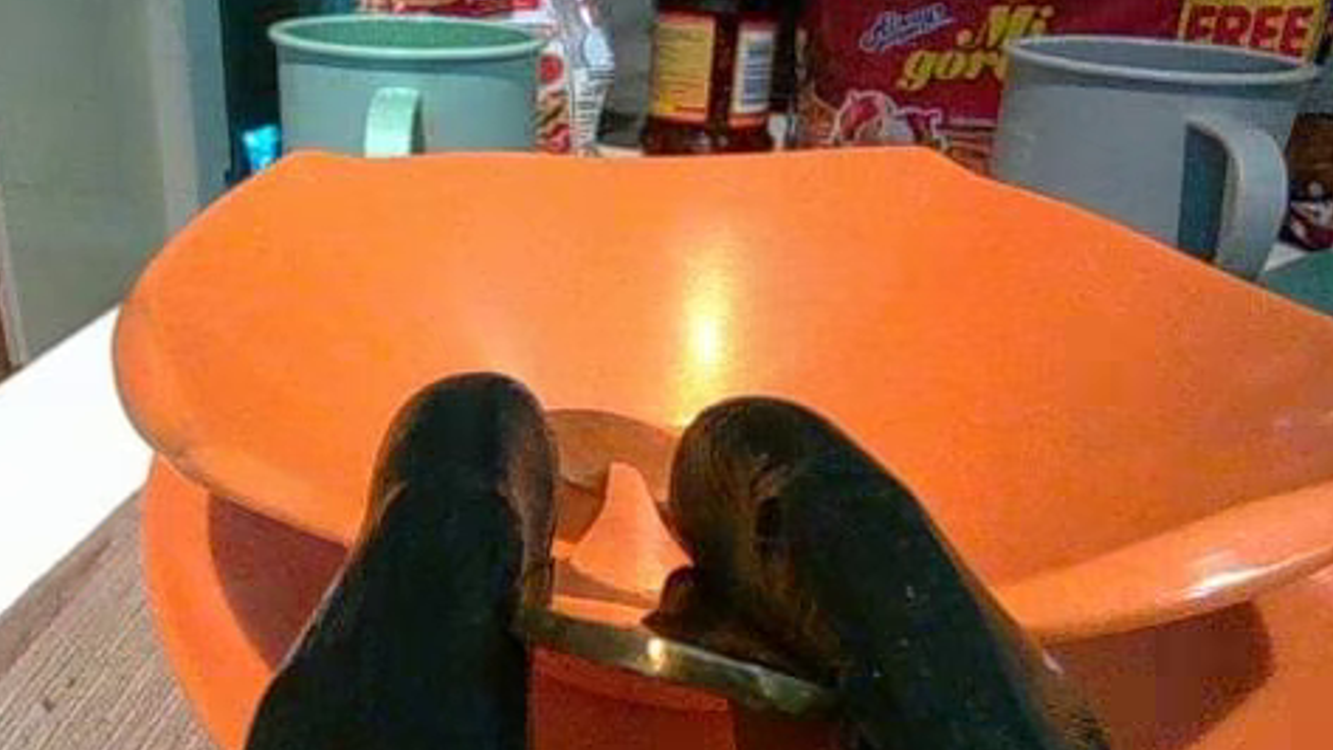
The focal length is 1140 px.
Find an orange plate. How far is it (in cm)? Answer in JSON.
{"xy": [1134, 432], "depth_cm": 18.0}
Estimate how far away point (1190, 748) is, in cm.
15.3
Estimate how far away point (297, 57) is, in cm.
32.2
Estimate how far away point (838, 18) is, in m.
0.419
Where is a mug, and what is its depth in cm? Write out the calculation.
Position in the image: (1148, 133)
Opposite edges: (1002, 110), (1286, 170)
Apparent size = √((1286 - 1002)² + (170 - 110)²) = 290 px
Physical size ≈ 8.0 cm
Distance from the camera = focal length · physical size / apparent size = 1140 · 8.0 / 290 = 31.4 cm
